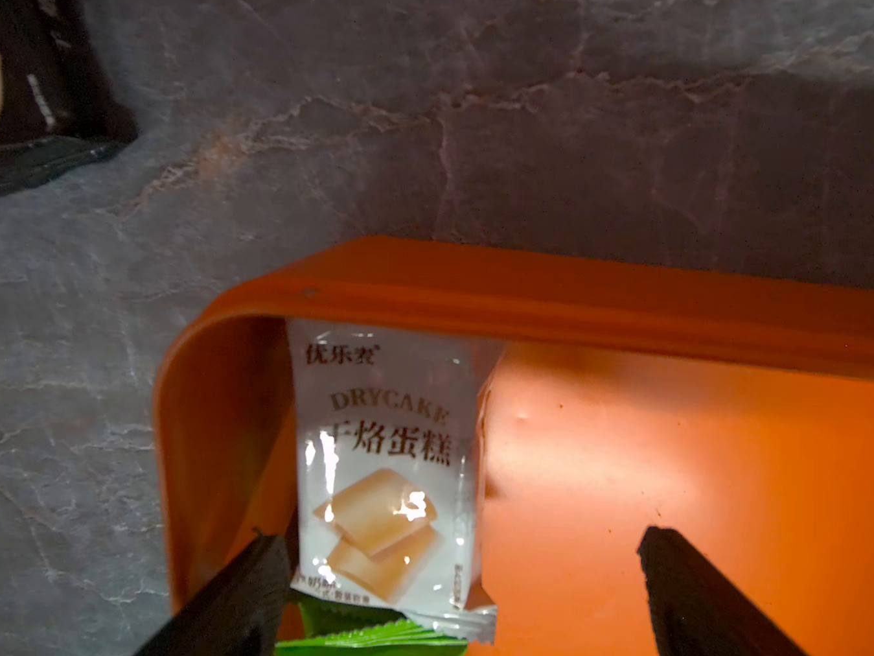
Query: Looking at the gripper, is the white packet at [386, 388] off to its left or its right?
Result: left
Query: Distance from the jaw tips to the white packet along the approach axis? [cm] Digits only.
Result: 1.5
Query: In the wrist camera, up or down from the end effector centerline, how far is the white packet? [cm] Digits only. Positive means down.
Result: -3.0
